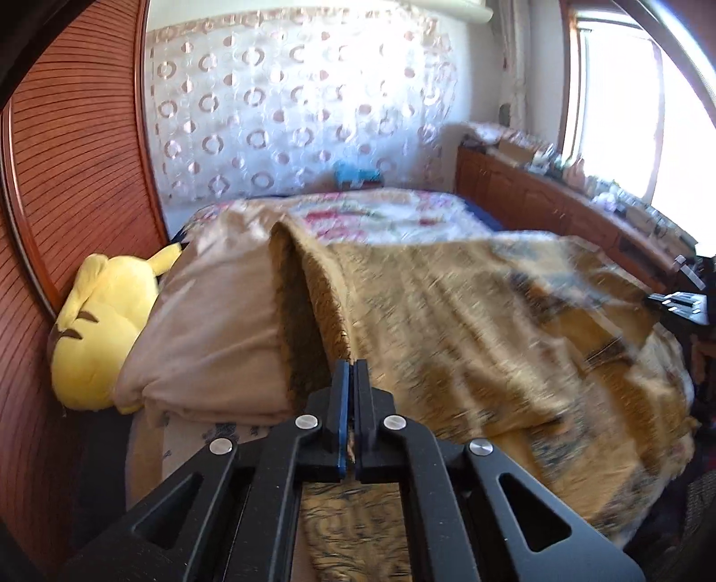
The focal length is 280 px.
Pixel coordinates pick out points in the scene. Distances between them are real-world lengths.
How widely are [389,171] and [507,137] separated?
0.895 m

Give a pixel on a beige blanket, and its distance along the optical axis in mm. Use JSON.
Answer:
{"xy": [215, 323], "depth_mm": 197}

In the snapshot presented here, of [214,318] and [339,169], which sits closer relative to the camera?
[214,318]

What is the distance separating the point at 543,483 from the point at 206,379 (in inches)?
9.38

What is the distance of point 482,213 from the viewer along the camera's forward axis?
1.224 meters

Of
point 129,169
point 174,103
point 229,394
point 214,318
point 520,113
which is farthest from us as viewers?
point 520,113

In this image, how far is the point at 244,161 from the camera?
1.528 meters

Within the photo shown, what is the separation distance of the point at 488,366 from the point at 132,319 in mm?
576

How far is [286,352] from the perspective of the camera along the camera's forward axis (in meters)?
0.189

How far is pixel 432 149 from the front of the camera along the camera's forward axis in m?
1.748

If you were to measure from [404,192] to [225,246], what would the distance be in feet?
4.088

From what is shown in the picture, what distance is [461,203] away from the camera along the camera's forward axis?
130.5 cm

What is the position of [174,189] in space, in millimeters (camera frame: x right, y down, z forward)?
(-1181, -748, 1478)

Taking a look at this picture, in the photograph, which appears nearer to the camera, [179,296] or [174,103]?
[179,296]

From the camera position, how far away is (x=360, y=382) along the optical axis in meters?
0.101

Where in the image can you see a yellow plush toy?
[99, 331]

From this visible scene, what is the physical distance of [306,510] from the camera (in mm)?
120

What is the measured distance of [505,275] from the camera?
0.289 metres

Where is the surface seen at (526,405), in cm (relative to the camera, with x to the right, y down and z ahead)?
(12.7, 7.6, 16.0)
